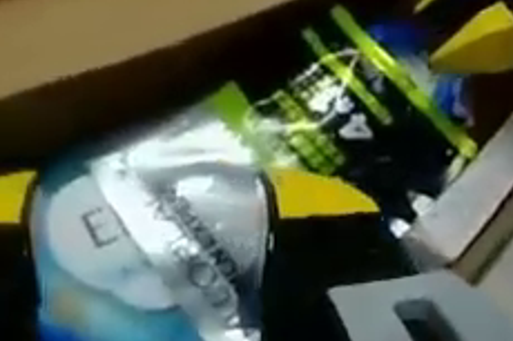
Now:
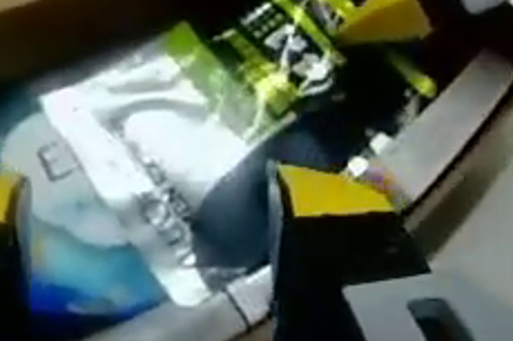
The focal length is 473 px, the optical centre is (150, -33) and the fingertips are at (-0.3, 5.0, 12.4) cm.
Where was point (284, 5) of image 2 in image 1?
[332, 65]
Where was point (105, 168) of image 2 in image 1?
[153, 233]
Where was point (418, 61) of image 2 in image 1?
[459, 122]
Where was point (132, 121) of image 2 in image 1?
[180, 186]
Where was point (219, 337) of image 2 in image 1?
out of view
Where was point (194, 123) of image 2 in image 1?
[241, 186]
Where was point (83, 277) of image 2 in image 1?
[129, 338]
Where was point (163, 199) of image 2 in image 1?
[210, 262]
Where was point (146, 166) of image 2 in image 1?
[193, 230]
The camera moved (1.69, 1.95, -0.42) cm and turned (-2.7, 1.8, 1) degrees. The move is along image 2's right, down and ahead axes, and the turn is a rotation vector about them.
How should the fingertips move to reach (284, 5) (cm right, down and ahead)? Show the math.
Match in image 1: (332, 65)
Lens distortion: too large to triangulate
Depth ≈ 23.9 cm
Right of the camera ≈ 7.0 cm
Down from the camera ≈ 2.0 cm
From the fingertips = (right, down, depth) - fingertips = (7.0, 2.0, 23.9) - (-0.3, 5.0, 12.4) = (7.3, -3.0, 11.5) cm
Between the fingers? no
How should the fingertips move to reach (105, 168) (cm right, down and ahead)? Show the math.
Match in image 1: (153, 233)
Lens distortion: too large to triangulate
Depth ≈ 19.1 cm
Right of the camera ≈ -1.9 cm
Down from the camera ≈ 8.7 cm
From the fingertips = (right, down, depth) - fingertips = (-1.9, 8.7, 19.1) - (-0.3, 5.0, 12.4) = (-1.6, 3.7, 6.7) cm
Between the fingers? no
